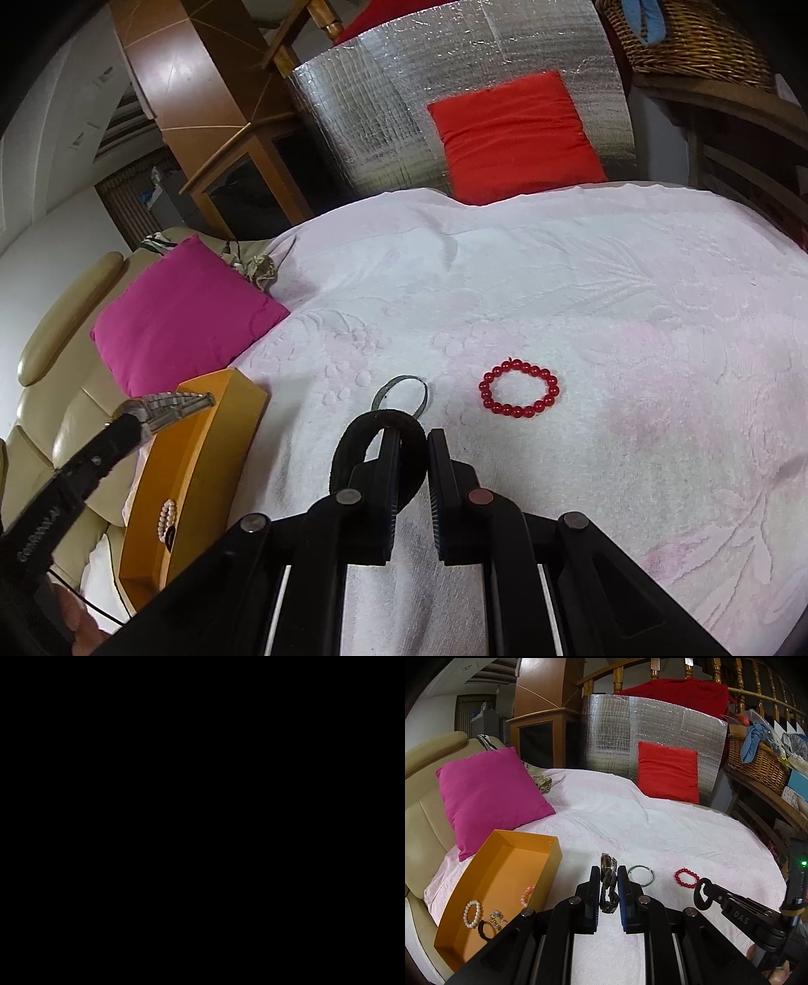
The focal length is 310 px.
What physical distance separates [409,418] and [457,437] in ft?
0.43

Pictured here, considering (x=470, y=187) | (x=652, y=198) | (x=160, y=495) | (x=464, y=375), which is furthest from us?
(x=470, y=187)

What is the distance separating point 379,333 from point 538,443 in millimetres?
245

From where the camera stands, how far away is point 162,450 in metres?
0.37

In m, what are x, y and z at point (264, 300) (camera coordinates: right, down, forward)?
(-0.306, -0.117, 0.599)

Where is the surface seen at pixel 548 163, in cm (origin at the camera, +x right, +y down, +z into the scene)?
(33.7, -46.3, 59.5)

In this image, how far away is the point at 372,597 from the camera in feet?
0.58

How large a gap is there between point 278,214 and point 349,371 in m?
0.82

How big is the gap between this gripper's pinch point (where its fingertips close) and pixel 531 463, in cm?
12.2

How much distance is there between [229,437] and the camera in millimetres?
314

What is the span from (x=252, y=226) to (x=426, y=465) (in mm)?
1144

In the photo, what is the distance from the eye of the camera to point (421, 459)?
0.405 feet

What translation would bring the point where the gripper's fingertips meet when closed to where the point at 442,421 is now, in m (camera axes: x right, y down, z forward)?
(0.028, 0.022, 0.137)

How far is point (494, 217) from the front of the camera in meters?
0.52

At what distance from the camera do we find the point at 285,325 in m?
0.55

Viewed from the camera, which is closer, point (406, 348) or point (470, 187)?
point (406, 348)

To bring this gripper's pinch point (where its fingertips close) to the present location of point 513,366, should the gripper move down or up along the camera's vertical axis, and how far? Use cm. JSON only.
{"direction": "up", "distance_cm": 2.6}

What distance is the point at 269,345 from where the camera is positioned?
0.52m

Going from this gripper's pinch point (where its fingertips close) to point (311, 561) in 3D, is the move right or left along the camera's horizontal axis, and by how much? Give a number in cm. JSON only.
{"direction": "left", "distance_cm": 2.2}

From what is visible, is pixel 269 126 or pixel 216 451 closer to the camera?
pixel 216 451

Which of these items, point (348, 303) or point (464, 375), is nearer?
point (464, 375)

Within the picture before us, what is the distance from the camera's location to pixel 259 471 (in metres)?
0.31

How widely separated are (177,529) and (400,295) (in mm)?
418

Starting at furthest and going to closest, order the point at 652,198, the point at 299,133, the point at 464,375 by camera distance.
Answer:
the point at 299,133 > the point at 652,198 > the point at 464,375

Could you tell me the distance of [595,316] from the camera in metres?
0.26

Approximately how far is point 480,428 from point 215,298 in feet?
1.87

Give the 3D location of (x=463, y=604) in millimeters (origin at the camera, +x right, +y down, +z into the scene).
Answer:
(35, 164, 153)
